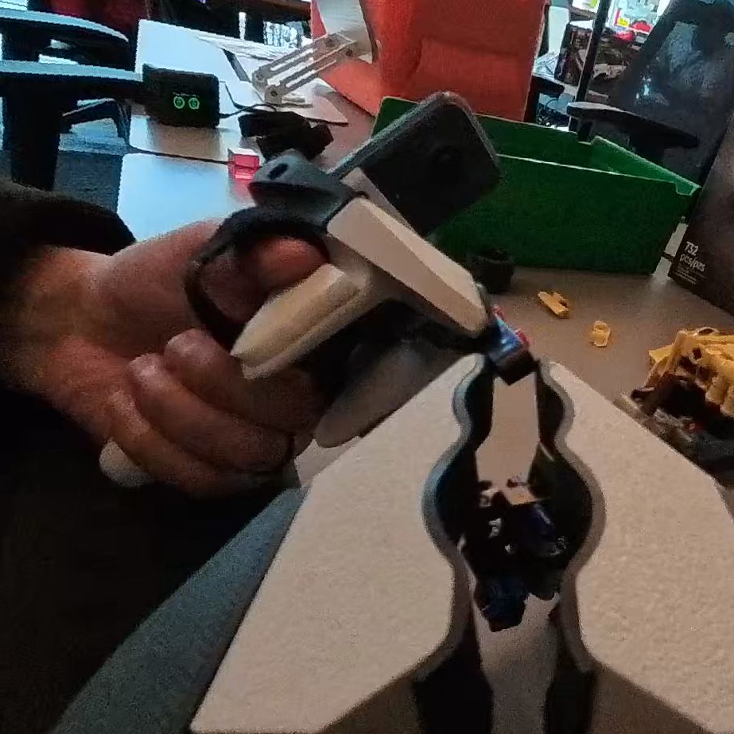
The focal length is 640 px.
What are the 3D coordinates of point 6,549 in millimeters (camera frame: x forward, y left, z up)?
(243, 113, -63)

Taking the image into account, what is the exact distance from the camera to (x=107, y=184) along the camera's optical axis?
248.4 cm

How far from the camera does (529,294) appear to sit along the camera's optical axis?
1.882ft

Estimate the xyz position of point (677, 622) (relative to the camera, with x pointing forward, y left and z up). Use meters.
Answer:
(0.065, -0.036, -0.030)

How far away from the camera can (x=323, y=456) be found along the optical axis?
325 mm

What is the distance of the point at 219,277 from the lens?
214 mm

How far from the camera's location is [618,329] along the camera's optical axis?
529 mm

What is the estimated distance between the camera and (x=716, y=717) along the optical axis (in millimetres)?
54

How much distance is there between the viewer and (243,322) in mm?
217

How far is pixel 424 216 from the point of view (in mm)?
298

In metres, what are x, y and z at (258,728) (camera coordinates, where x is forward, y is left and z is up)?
(0.065, 0.010, -0.036)

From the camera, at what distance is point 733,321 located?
23.04 inches
